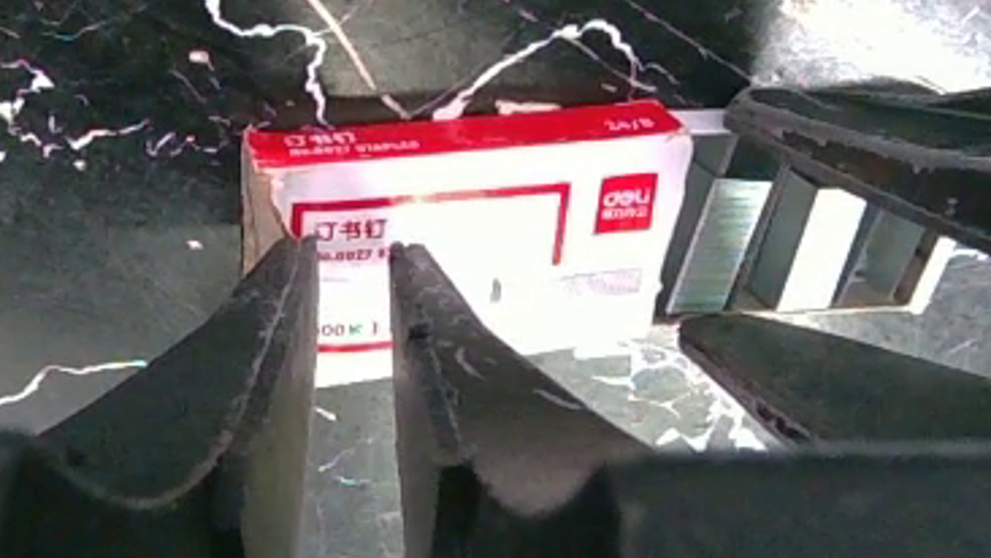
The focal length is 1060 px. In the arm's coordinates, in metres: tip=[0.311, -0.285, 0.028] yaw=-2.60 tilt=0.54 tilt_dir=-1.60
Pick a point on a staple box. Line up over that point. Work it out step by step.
Staple box: at (483, 188)
Going straight down, the gripper lands at: (341, 250)
Gap right in the picture: about 0.021 m
Gap up in the picture: about 0.008 m
Picture right, in the arm's axes = (cos(yaw), sin(yaw)) = (cos(-2.60), sin(-2.60)) = (-0.857, -0.516)
Picture up, in the arm's axes = (-sin(yaw), cos(yaw)) = (0.516, -0.857)
Move = gap right * picture right + gap up * picture up = 0.021 * (-0.857, -0.516) + 0.008 * (0.516, -0.857) = (-0.014, -0.018) m
Target = tip + move = (0.311, -0.285) + (-0.014, -0.018) = (0.297, -0.303) m
Length of the move = sqrt((-0.014)^2 + (-0.018)^2) = 0.023 m
Lined up already (within 0.02 m)? 0.023 >= 0.02, so no
